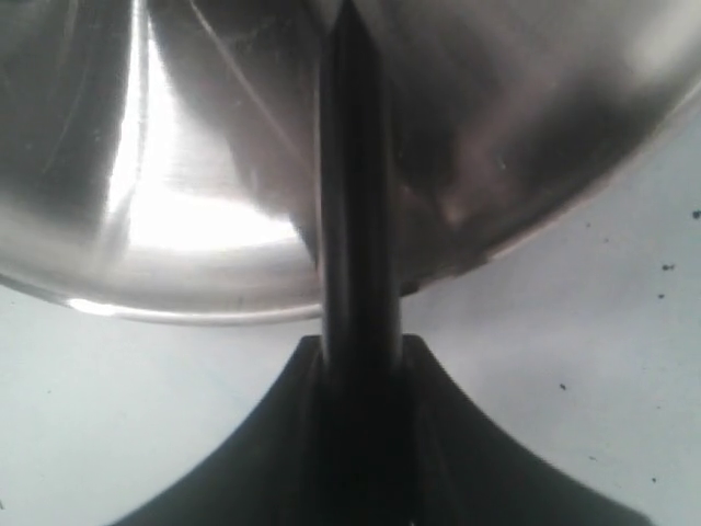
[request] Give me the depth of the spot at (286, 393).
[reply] 9 centimetres
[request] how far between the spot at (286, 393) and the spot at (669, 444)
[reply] 11 centimetres
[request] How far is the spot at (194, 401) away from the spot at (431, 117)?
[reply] 10 centimetres
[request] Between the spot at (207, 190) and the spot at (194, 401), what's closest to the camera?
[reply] the spot at (207, 190)
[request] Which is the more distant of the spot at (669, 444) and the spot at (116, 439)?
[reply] the spot at (116, 439)
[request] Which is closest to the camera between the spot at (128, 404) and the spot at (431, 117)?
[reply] the spot at (431, 117)
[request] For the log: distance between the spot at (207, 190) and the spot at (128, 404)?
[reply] 7 centimetres
